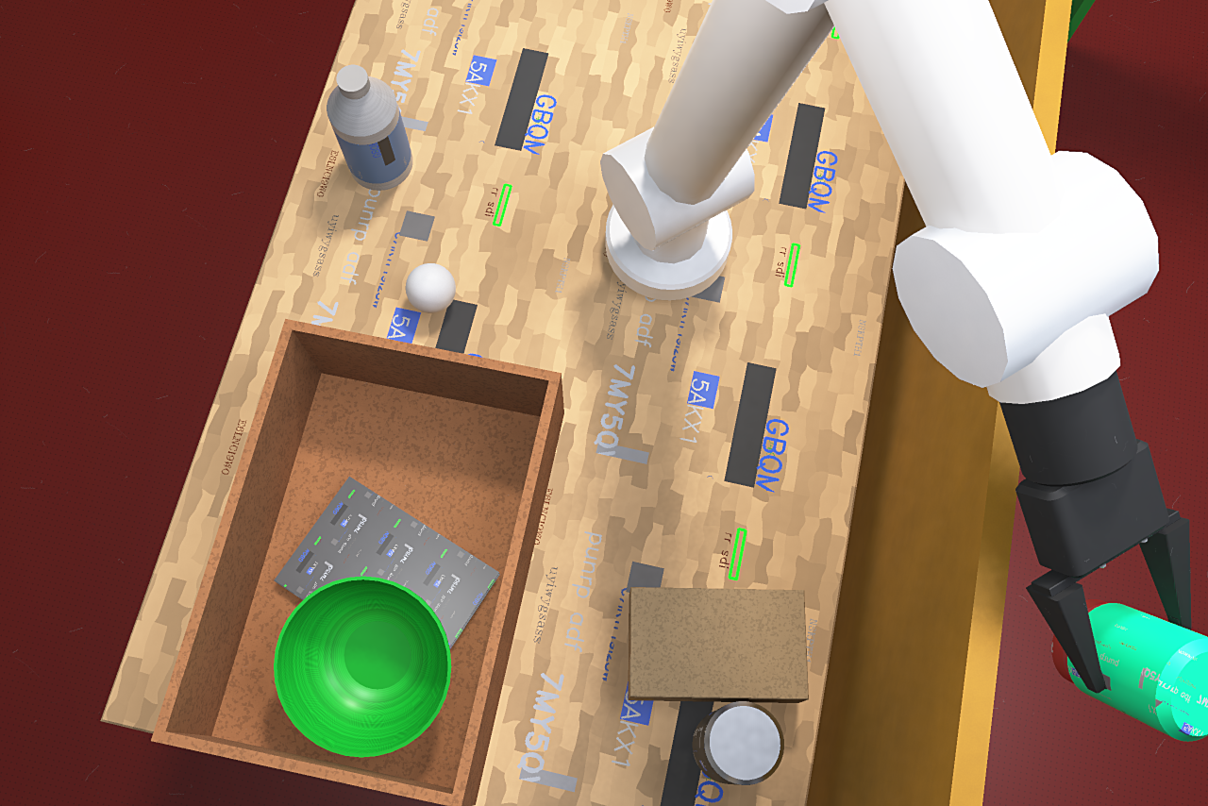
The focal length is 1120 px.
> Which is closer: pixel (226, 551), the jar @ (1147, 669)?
The jar @ (1147, 669).
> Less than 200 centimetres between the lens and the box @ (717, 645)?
Yes.
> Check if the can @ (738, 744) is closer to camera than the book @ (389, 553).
Yes.
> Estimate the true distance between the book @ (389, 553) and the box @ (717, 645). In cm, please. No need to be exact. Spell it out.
Thirty-two centimetres.
